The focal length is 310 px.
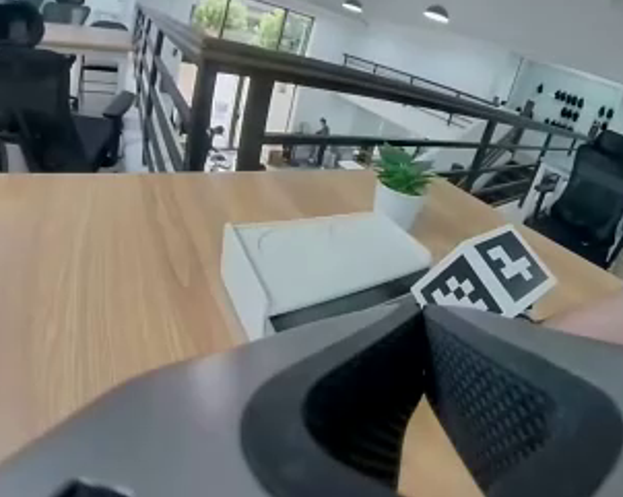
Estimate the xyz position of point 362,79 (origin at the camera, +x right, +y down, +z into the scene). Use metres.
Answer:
(0.138, -0.539, 0.903)

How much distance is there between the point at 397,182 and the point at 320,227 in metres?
0.20

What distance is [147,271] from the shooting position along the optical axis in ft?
1.43

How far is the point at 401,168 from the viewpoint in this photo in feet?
1.86

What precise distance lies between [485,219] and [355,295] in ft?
1.91

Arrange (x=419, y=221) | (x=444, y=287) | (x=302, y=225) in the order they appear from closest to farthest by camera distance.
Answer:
(x=444, y=287), (x=302, y=225), (x=419, y=221)

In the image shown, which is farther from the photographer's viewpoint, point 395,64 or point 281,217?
point 395,64

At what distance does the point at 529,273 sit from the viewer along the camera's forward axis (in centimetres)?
20.2

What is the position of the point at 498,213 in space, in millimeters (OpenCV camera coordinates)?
(548, -83, 820)

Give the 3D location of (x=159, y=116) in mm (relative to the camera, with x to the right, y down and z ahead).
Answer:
(-775, -589, 1475)

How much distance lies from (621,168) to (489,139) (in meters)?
0.92

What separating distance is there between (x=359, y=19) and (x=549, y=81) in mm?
4114

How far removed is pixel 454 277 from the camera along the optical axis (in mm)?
219

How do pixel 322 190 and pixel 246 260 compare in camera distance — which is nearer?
pixel 246 260

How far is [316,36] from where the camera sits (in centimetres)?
550.4

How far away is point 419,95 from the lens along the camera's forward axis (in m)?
1.05

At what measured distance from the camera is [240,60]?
701 millimetres

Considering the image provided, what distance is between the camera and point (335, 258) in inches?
16.25

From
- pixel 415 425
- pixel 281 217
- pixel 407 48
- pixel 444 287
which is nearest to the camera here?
pixel 444 287

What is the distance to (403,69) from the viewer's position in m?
5.33

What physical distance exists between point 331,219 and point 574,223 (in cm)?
199.9

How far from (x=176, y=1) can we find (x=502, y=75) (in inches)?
264.24
